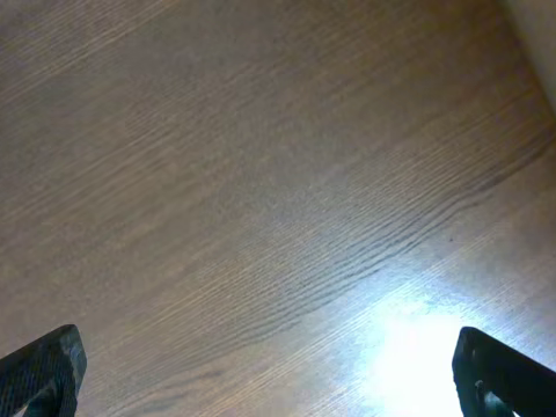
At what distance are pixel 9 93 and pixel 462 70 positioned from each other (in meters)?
0.372

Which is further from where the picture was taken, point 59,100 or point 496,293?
point 496,293

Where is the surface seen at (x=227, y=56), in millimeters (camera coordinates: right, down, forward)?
(-41, -123, 302)

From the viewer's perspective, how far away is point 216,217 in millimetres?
307

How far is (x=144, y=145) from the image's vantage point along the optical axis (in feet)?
0.973

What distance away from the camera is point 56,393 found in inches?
3.23

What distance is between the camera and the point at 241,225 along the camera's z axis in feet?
1.016

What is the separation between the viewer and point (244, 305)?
0.313 meters

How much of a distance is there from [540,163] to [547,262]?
0.298 feet

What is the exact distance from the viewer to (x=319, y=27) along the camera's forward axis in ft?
1.018

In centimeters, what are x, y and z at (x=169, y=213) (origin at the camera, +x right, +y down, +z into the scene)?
(-8.8, 0.4, 30.2)

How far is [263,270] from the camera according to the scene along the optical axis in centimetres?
31.4

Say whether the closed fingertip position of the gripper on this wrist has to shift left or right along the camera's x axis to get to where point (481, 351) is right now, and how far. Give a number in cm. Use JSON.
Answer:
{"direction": "right", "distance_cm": 4.8}

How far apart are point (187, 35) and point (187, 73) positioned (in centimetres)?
3.0

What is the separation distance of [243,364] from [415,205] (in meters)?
0.200

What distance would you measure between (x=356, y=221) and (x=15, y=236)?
0.900 ft

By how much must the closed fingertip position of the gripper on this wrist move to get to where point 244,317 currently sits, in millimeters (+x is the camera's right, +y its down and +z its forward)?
(-26, 57, 219)

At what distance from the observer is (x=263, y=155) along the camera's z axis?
309mm

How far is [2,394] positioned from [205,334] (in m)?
0.255

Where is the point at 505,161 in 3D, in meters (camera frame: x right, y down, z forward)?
(0.203, -0.042, 0.338)

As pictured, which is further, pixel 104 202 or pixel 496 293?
pixel 496 293

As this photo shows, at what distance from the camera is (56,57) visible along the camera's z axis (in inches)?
11.21

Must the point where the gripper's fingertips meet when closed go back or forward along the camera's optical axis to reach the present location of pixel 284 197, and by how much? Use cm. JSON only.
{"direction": "forward", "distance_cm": 21.8}

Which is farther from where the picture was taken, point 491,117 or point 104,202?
point 491,117

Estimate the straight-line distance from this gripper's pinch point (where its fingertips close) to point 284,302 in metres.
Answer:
0.228
